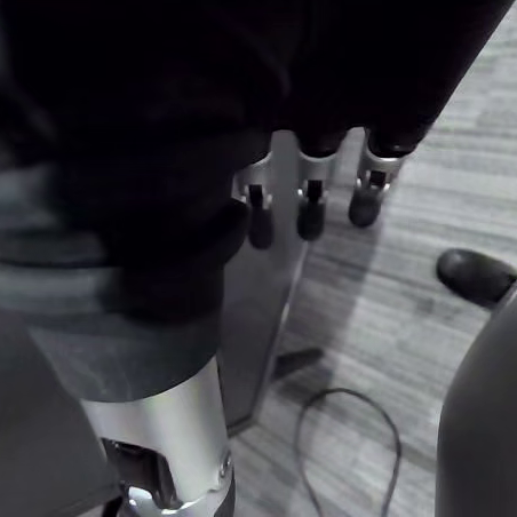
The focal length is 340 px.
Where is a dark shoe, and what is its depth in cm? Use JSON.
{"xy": [482, 279], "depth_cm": 51.2}
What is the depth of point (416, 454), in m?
0.565
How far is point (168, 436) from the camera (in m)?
0.123
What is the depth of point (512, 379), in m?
0.151
